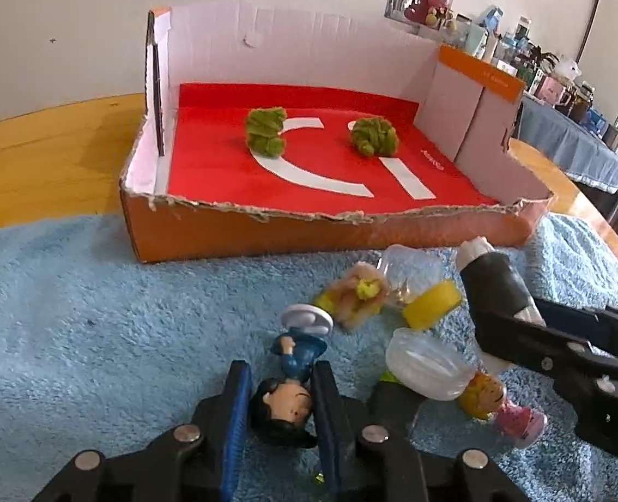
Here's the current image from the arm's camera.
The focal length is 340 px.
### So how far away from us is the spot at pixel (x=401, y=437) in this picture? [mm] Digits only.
72

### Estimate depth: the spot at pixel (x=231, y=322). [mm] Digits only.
140

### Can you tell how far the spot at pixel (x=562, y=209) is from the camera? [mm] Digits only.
336

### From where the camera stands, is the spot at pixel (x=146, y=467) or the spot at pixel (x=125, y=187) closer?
spot at pixel (x=146, y=467)

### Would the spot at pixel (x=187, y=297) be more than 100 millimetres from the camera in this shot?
Yep.

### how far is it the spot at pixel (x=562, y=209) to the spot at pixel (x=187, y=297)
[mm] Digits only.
434

